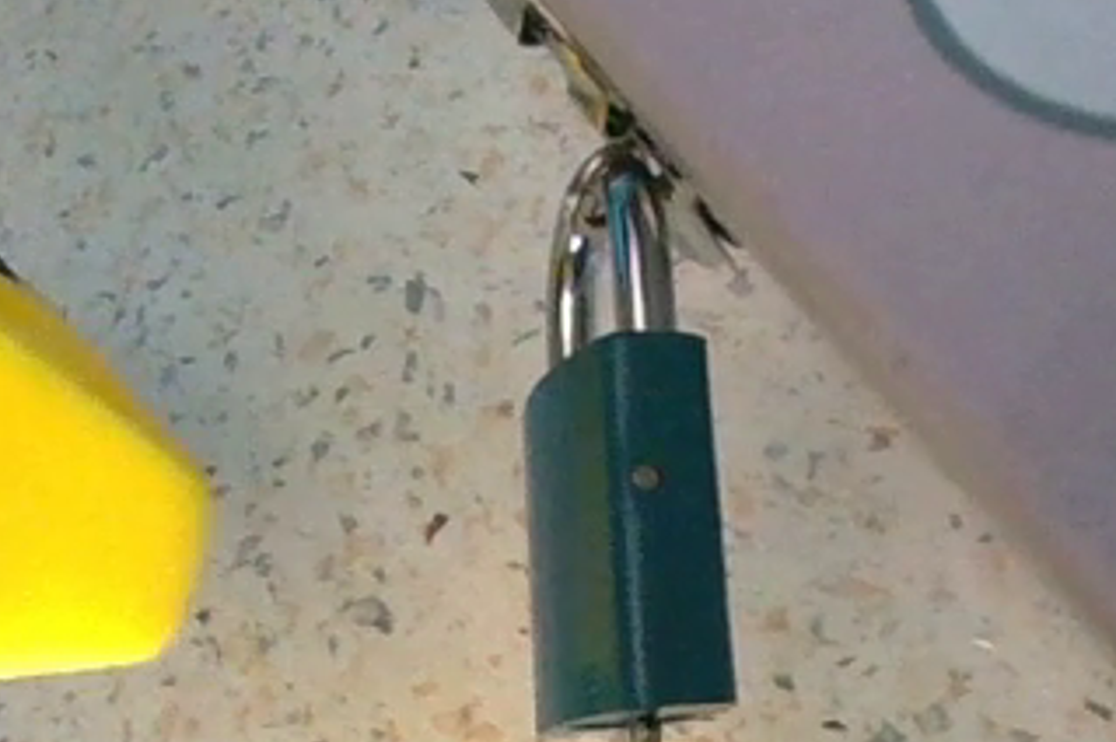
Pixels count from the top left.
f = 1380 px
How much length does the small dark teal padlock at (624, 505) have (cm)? It's about 3.9 cm long.
